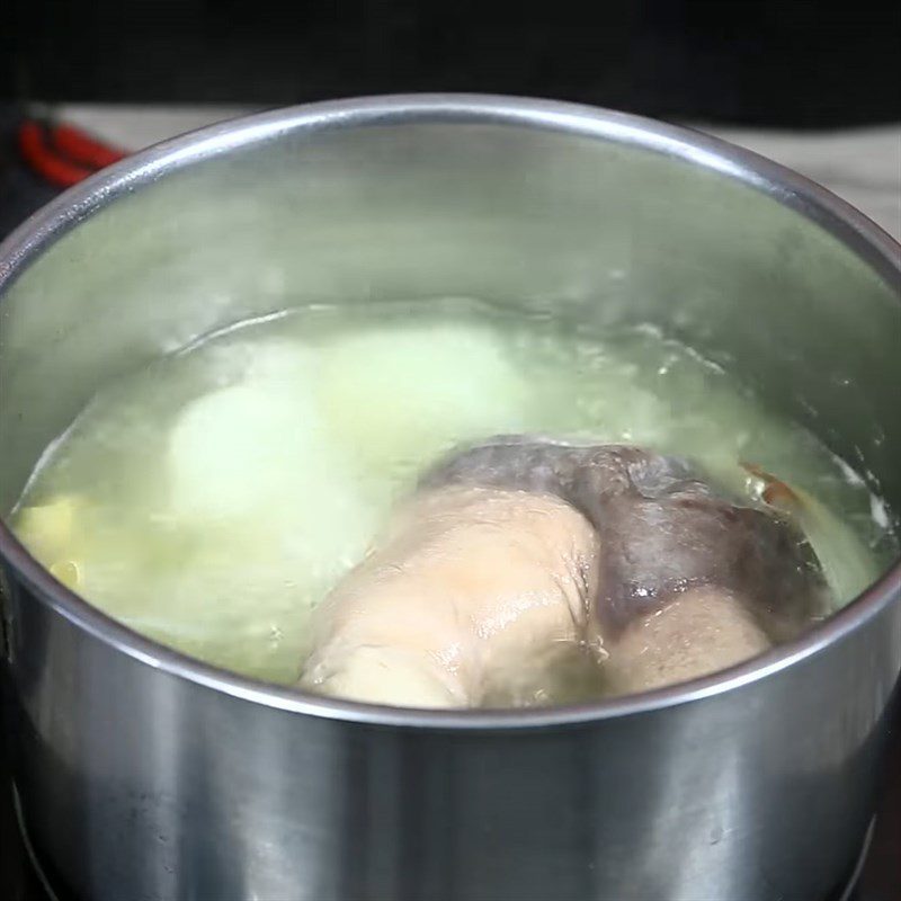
the pale cooked meat @ (563, 581) camera depth - 22.9 inches
